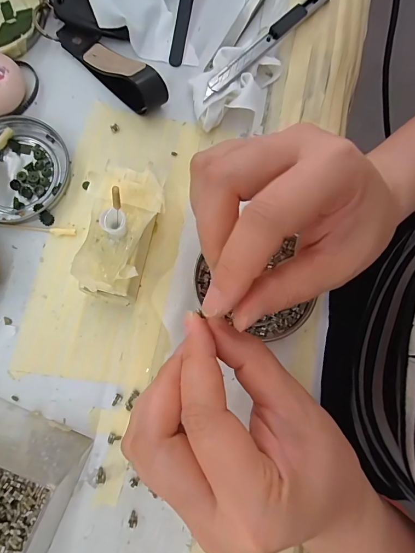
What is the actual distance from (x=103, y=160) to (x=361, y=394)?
298 mm

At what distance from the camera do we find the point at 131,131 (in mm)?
247

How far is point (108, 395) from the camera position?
21.3cm

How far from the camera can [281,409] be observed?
14.3 centimetres

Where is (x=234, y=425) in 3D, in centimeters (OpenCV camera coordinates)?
(0.9, 5.5, 12.4)

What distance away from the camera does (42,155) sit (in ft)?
0.784

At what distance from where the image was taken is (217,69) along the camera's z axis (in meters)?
0.246

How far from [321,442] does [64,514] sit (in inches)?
6.47

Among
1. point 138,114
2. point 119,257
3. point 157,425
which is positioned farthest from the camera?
point 138,114

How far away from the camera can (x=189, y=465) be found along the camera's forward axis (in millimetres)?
123

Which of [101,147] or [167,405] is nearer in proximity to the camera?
[167,405]

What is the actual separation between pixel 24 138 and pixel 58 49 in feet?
0.254

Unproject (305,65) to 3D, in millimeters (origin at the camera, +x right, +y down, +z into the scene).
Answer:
(73, -159, 259)

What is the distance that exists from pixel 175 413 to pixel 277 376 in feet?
0.155

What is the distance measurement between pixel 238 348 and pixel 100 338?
111 mm

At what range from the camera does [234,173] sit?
133mm

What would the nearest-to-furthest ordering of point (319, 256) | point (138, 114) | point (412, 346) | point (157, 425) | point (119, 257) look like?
point (157, 425), point (319, 256), point (119, 257), point (412, 346), point (138, 114)

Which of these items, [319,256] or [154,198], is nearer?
[319,256]

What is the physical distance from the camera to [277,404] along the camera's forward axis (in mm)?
144

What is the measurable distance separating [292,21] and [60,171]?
20.5 centimetres

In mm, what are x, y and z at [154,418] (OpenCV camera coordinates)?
(-21, 55, 128)

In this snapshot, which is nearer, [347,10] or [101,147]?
[101,147]

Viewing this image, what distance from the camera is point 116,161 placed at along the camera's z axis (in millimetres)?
240
